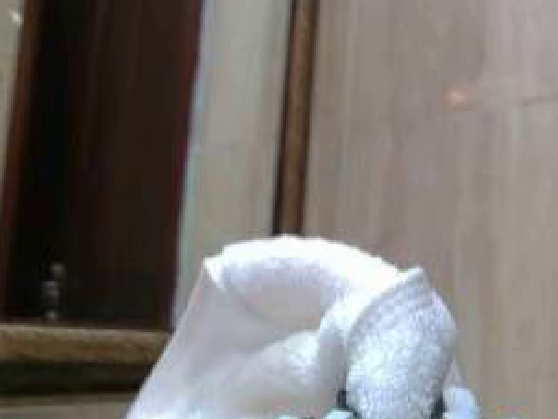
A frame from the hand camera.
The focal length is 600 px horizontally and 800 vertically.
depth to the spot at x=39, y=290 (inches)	58.3
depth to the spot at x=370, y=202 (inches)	30.9
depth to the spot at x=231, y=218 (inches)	37.3
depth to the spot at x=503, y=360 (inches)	24.7
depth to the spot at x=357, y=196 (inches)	31.5
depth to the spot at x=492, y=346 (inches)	25.2
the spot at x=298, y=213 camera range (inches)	28.2
